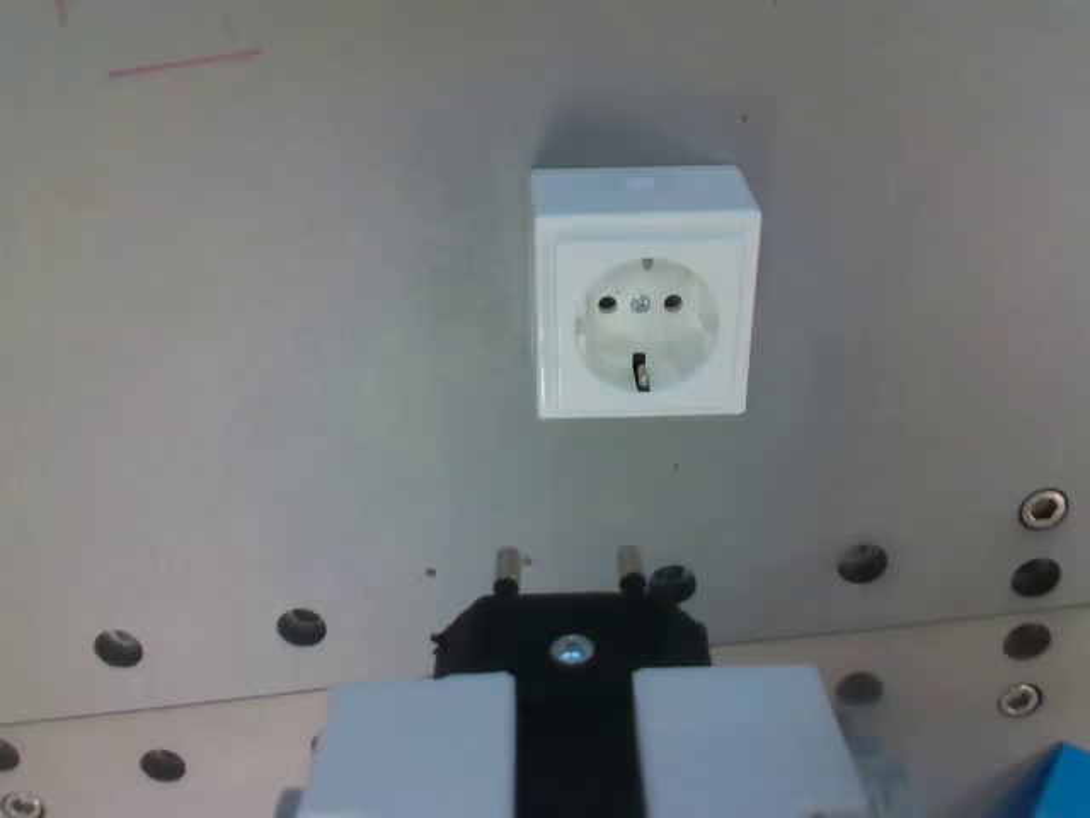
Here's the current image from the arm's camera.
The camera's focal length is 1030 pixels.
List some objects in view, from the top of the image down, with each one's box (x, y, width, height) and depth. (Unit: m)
white power socket: [531, 165, 230, 253]; 0.291 m
metal screw: [1018, 489, 50, 41]; 0.370 m
metal screw: [996, 683, 46, 34]; 0.412 m

